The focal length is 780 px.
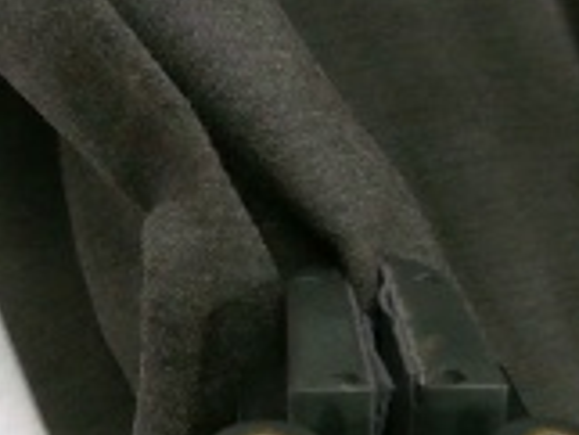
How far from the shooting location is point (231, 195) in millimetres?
117

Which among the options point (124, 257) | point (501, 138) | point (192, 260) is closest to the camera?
point (192, 260)

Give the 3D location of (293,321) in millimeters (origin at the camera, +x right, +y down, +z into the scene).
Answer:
(0, 13, 95)

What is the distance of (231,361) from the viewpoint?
11.4 centimetres

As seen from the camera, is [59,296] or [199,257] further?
[59,296]

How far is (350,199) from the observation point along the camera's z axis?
0.407 feet

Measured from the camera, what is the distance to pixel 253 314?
0.114m

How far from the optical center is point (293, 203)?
0.125 m

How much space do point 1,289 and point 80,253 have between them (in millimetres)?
19

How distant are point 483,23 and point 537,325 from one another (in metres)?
0.079

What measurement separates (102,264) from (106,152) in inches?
1.68

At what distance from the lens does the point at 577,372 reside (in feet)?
0.656

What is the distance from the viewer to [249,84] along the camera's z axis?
12.4 centimetres

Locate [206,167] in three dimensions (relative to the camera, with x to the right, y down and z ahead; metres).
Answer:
(-0.012, -0.007, 0.116)

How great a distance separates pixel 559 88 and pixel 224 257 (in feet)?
0.442

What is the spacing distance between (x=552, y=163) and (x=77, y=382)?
5.28 inches

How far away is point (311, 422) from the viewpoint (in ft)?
0.261

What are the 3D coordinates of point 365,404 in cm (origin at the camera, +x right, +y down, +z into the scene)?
(0.8, 1.9, 8.0)

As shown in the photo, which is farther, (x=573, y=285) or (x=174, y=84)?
(x=573, y=285)

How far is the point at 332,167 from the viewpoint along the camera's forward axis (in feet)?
0.413

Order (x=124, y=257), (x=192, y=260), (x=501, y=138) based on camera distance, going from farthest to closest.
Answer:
(x=501, y=138) → (x=124, y=257) → (x=192, y=260)

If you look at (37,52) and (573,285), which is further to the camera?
(573,285)
